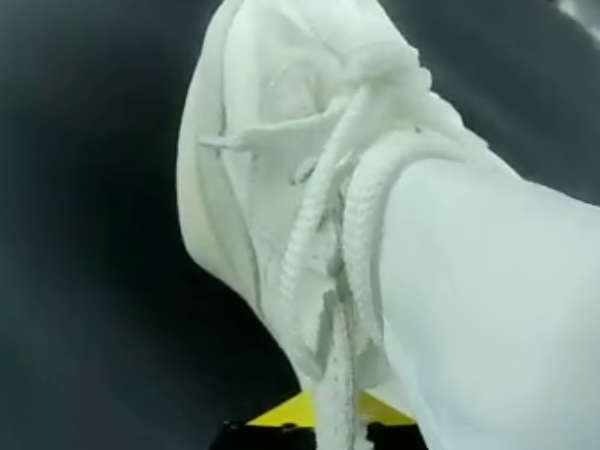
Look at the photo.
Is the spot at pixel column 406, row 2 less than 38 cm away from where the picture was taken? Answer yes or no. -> yes
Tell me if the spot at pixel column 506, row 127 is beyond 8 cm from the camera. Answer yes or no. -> yes
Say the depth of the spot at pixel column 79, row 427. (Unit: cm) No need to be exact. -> 19 cm
